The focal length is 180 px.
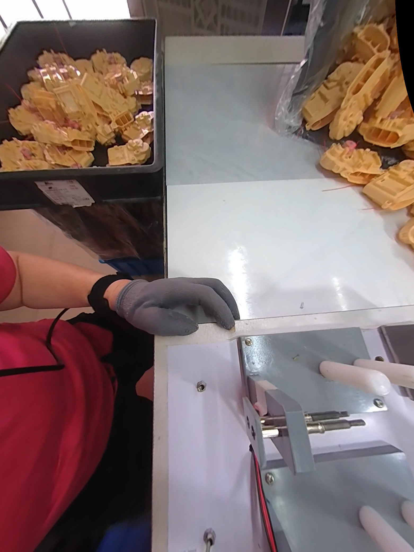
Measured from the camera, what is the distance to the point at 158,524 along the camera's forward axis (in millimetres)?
132

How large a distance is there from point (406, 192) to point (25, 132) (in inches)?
31.84

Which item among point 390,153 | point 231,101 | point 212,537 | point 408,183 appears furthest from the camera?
point 231,101

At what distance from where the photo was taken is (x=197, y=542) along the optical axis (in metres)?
0.130

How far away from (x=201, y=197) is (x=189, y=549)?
39.2 cm

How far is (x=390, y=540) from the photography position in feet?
0.367

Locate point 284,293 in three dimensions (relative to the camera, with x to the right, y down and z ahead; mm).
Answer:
(118, 26, 266)

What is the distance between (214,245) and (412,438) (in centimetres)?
29.1

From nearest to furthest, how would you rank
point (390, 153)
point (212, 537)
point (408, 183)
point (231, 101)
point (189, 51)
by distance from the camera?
point (212, 537)
point (408, 183)
point (390, 153)
point (231, 101)
point (189, 51)

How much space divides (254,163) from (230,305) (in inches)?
12.13

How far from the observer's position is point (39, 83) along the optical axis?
0.470m

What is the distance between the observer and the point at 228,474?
0.142m

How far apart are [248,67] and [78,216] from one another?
591 millimetres

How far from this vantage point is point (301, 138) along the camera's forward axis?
0.372 metres

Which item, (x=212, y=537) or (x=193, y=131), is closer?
(x=212, y=537)

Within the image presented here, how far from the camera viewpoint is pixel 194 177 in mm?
333

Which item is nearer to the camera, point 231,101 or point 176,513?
point 176,513

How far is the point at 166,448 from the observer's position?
0.484 feet

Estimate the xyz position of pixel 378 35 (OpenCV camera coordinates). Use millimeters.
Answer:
(280, -393, 287)

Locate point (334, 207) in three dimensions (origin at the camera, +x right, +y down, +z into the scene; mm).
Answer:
(232, -124, 318)

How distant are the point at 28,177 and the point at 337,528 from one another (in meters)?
0.556

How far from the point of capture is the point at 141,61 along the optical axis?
1.644ft

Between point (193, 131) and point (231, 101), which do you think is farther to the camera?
point (231, 101)
